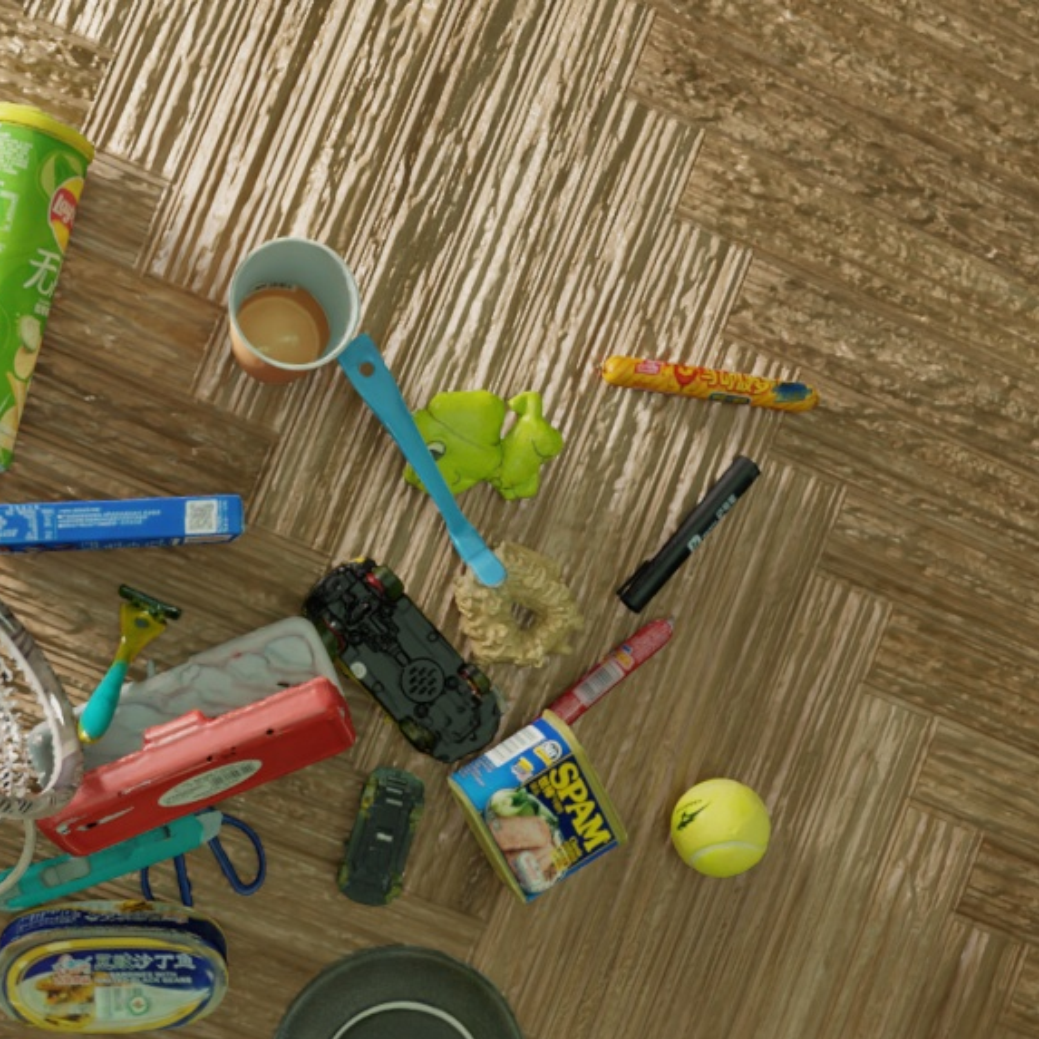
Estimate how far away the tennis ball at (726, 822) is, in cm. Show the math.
Edge pixels: (669, 827), (771, 827)
Real span ~ 6.8 cm
Apparent span = 771 - 669 = 102 px
Focal length ~ 1660 px
Depth = focal length * real span / apparent span = 1660 * 6.8 / 102 = 110.7 cm
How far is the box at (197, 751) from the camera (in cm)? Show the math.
Edge pixels: (41, 830), (348, 705)
Real span ~ 20.7 cm
Apparent span = sqrt((348 - 41)**2 + (830 - 705)**2) = 331 px
Depth = focal length * real span / apparent span = 1660 * 20.7 / 331 = 103.8 cm
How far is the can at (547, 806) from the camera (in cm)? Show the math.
Edge pixels: (499, 742), (581, 870)
Real span ~ 9.9 cm
Apparent span = sqrt((581 - 499)**2 + (870 - 742)**2) = 152 px
Depth = focal length * real span / apparent span = 1660 * 9.9 / 152 = 108.1 cm
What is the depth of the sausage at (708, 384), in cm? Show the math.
Edge pixels: (601, 367), (819, 400)
Real span ~ 15.0 cm
Apparent span = sqrt((819 - 601)**2 + (400 - 367)**2) = 220 px
Depth = focal length * real span / apparent span = 1660 * 15.0 / 220 = 113.2 cm
